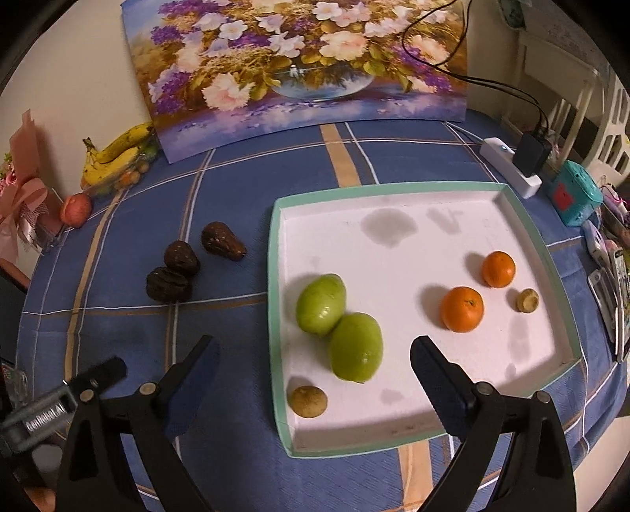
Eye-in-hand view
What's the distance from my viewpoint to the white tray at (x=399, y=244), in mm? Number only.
231
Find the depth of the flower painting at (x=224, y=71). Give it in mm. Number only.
270
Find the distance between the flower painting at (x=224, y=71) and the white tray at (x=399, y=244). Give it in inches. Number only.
14.8
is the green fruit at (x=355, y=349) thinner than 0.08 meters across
Yes
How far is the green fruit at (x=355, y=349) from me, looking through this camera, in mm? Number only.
154
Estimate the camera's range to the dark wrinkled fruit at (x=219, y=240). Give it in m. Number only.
0.231
